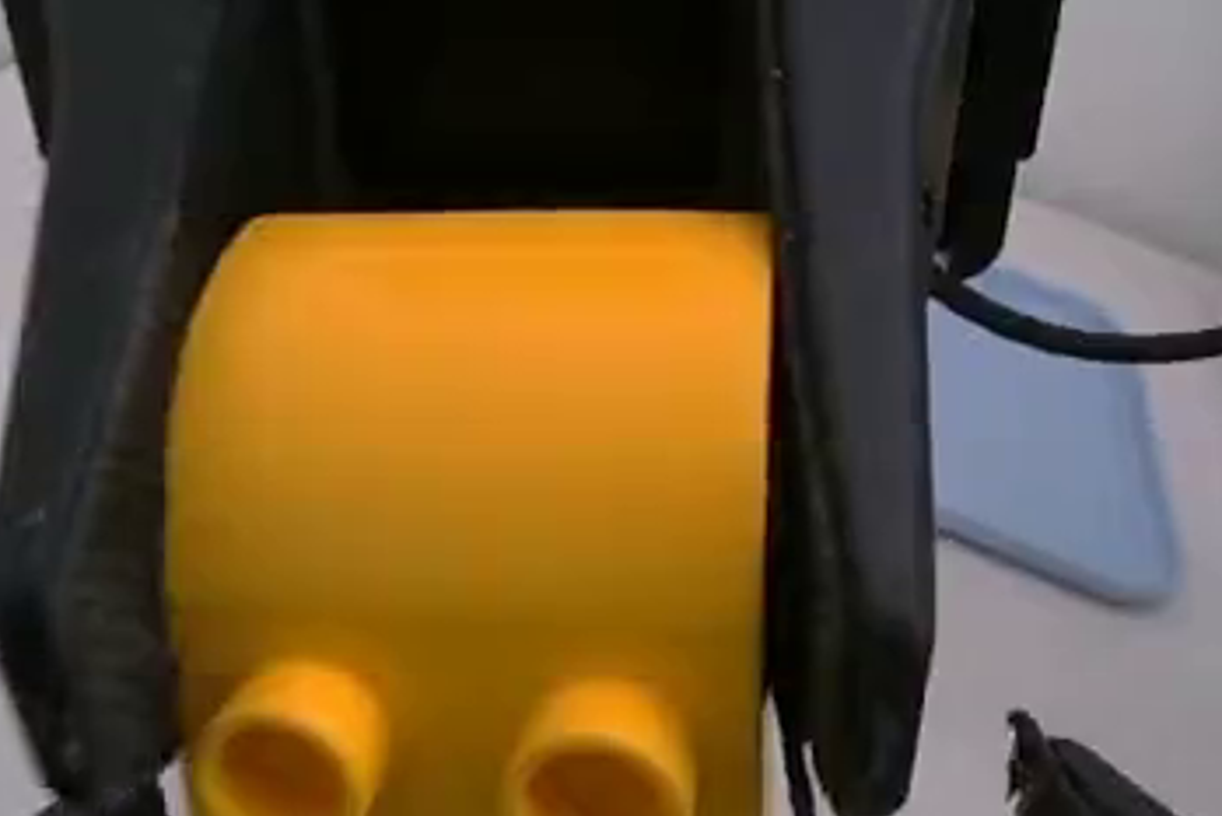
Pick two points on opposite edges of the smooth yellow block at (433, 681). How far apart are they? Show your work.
True size ≈ 2.9 cm
Edges: (180, 681), (761, 681)
Size in the image = 761 − 180 = 581 px
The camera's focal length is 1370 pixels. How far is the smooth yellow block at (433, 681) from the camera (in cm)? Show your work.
Depth = focal length × true size / size in the image = 1370 × 2.9 / 581 = 6.8 cm
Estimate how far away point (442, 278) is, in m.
0.072
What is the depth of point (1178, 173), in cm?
87.9
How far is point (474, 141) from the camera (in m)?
0.132
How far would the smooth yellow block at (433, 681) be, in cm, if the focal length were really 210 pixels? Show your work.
Depth = focal length × true size / size in the image = 210 × 2.9 / 581 = 1.0 cm
